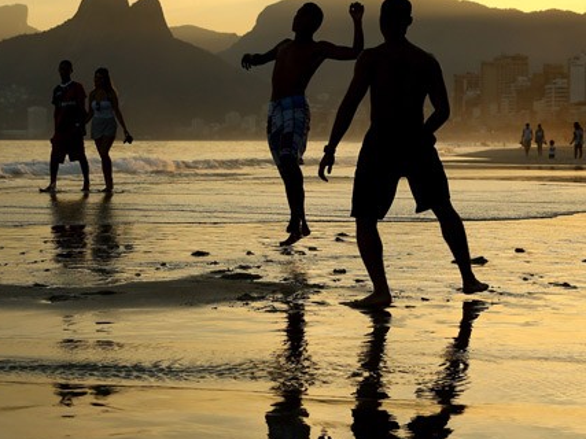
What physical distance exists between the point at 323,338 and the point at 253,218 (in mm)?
8997

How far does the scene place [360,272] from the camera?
8.51 m

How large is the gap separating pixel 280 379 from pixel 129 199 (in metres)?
14.0

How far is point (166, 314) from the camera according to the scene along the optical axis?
6.24m

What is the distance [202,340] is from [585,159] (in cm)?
5571

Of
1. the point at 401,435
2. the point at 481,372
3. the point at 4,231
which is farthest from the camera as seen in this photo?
the point at 4,231

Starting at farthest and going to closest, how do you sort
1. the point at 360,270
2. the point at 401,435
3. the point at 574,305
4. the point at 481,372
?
the point at 360,270
the point at 574,305
the point at 481,372
the point at 401,435

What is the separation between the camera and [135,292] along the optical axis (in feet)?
23.3

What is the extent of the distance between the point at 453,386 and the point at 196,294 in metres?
2.85

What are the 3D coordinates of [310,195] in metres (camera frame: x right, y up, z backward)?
(0.32, 0.45, -20.62)

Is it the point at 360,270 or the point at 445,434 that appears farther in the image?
the point at 360,270

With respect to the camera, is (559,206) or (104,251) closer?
(104,251)

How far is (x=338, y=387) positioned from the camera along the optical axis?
173 inches

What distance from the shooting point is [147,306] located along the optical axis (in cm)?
655

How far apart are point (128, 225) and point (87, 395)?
8.80 metres

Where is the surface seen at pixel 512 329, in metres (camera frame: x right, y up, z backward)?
(1.14, -0.58, -5.97)

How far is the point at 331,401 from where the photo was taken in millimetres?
4132

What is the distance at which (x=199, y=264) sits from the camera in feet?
29.0

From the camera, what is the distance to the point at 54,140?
18.3m

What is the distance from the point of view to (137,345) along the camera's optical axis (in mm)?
5231

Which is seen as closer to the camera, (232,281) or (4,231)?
(232,281)

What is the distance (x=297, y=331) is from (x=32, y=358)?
4.84ft

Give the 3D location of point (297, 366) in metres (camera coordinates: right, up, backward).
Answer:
(0.01, -0.63, -4.78)
